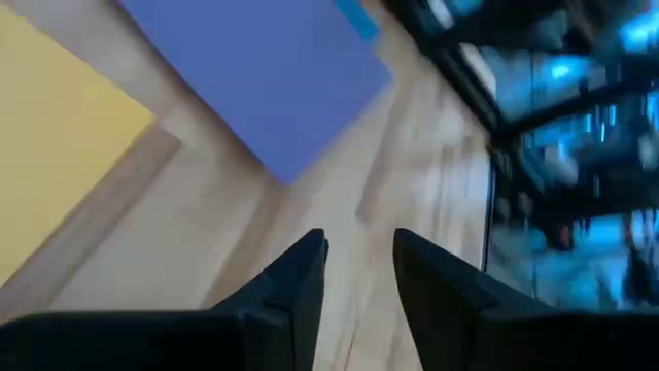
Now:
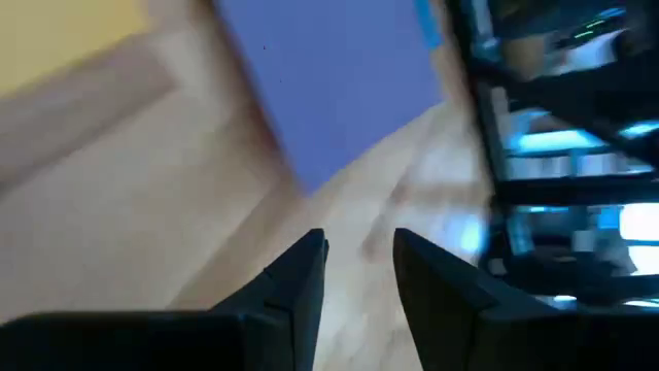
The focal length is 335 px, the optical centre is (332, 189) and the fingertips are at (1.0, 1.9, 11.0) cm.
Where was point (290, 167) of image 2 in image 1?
[271, 173]
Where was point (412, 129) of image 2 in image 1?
[378, 111]
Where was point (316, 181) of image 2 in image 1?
[293, 177]
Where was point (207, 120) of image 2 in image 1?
[206, 159]
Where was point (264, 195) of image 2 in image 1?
[259, 198]
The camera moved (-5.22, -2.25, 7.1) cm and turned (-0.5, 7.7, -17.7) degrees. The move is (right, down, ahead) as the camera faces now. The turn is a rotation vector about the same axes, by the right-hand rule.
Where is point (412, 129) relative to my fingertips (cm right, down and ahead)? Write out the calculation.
Same point in image 1: (378, 111)
Lens distortion: small
With the camera's turn undone = (378, 111) rotated by (0.5, -7.7, 17.7) degrees = (355, 120)
Shift in x = 355 − 412 = -57 px
Pixels from centre = 355 − 332 = 23 px
Depth = (focal length × move right − pixels from centre × move ahead) ÷ shift = (335 × (-5.22) − 23 × 7.1) ÷ (-57) = (-1748.7 − 163.3) ÷ (-57) = -1912 ÷ (-57) = 33.5 cm
Right of the camera = (x − centre x) × depth ÷ focal length = (412 − 332) × 33.5 ÷ 335 = 8.0 cm
Down from the camera = (y − centre y) × depth ÷ focal length = (129 − 189) × 33.5 ÷ 335 = -6.0 cm
Offset = (right, down, depth) − fingertips = (8.0, -6.0, 33.5) − (1.0, 1.9, 11.0) = (7.0, -7.9, 22.5) cm
Between the fingers? no
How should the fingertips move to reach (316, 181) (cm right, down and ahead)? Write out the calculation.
Same point in image 1: (293, 177)
Lens distortion: small
With the camera's turn undone = (293, 177) rotated by (0.5, -7.7, 17.7) degrees = (253, 155)
Shift in x = 253 − 316 = -63 px
Pixels from centre = 253 − 332 = -79 px
Depth = (focal length × move right − pixels from centre × move ahead) ÷ shift = (335 × (-5.22) − (-79) × 7.1) ÷ (-63) = (-1748.7 − (-560.9)) ÷ (-63) = -1187.8 ÷ (-63) = 18.9 cm
Right of the camera = (x − centre x) × depth ÷ focal length = (316 − 332) × 18.9 ÷ 335 = -0.9 cm
Down from the camera = (y − centre y) × depth ÷ focal length = (181 − 189) × 18.9 ÷ 335 = -0.5 cm
Offset = (right, down, depth) − fingertips = (-0.9, -0.5, 18.9) − (1.0, 1.9, 11.0) = (-1.9, -2.4, 7.9) cm
Between the fingers? no
